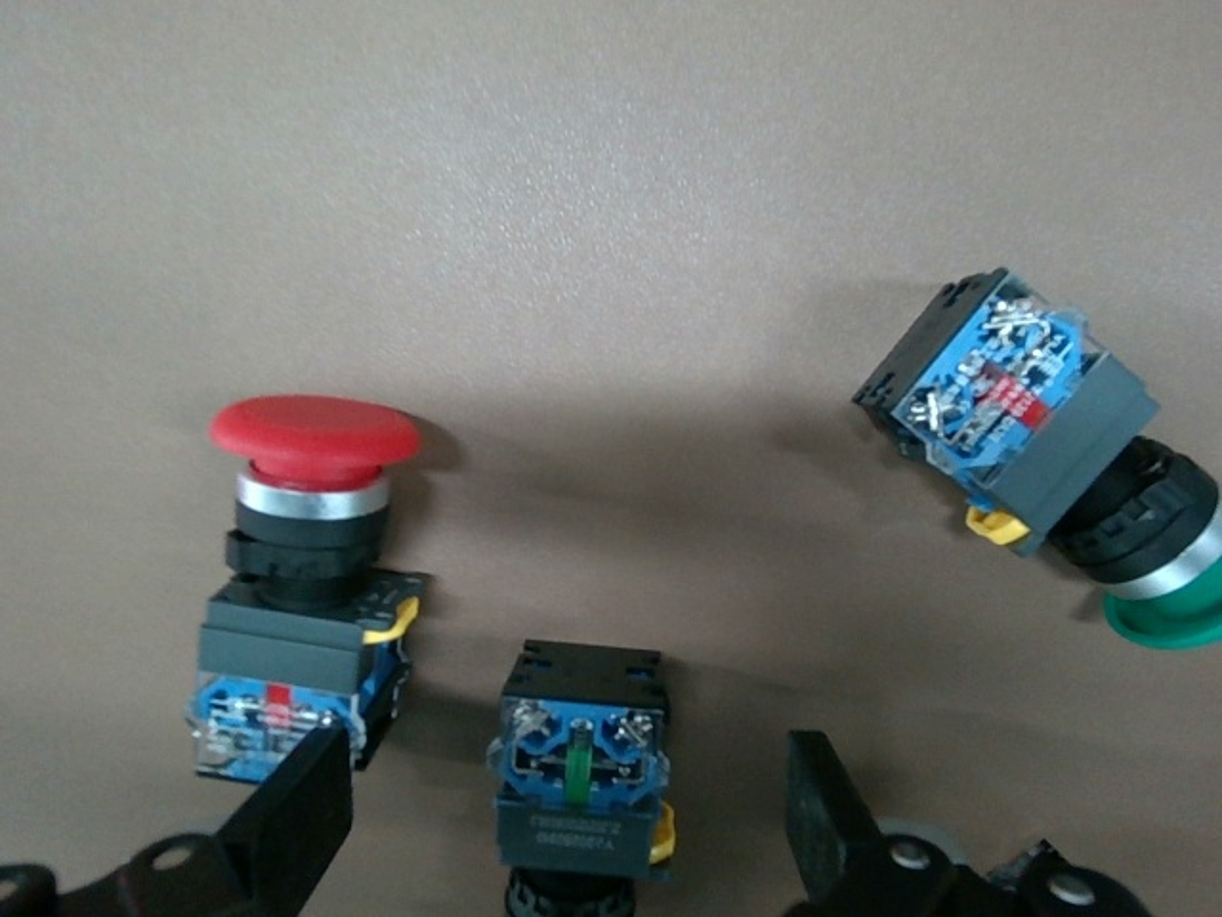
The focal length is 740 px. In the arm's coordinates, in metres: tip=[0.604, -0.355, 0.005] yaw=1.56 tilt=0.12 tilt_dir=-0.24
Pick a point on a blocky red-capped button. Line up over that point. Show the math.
Blocky red-capped button: pixel (316, 444)
Going straight down, the gripper lands at: (570, 746)
Gap right in the picture ~ -0.046 m
Gap up in the picture ~ 0.071 m
Picture right, in the arm's axes = (cos(yaw), sin(yaw)) = (cos(1.56), sin(1.56)) = (0.011, 1.000)
Picture up, in the arm's axes = (-sin(yaw), cos(yaw)) = (-1.000, 0.011)
Move = gap right * picture right + gap up * picture up = -0.046 * (0.011, 1.000) + 0.071 * (-1.000, 0.011) = (-0.072, -0.045) m
New position = tip + move = (0.604, -0.355) + (-0.072, -0.045) = (0.532, -0.400) m
Distance to move = sqrt((-0.072)**2 + (-0.045)**2) = 0.085 m
Lined up before moving (within 0.02 m)? 0.085 >= 0.02, so no
